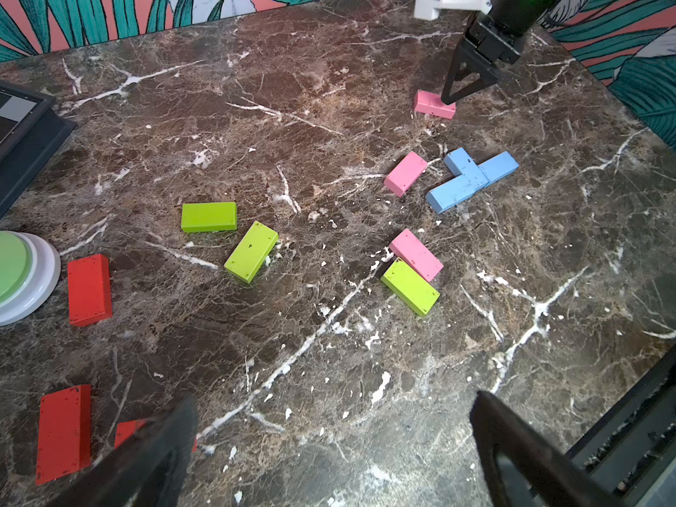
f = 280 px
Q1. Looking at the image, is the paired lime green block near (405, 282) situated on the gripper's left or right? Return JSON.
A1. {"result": "right"}

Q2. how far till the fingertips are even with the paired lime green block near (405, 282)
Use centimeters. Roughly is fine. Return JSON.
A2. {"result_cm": 20}

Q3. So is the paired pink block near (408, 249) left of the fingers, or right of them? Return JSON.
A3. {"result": "right"}

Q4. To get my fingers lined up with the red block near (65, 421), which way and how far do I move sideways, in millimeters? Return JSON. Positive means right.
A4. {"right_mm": -221}

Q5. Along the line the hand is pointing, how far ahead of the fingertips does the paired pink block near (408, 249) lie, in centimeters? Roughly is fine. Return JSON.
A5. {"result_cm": 24}

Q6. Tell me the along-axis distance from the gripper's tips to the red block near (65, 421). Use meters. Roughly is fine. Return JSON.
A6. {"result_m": 0.09}

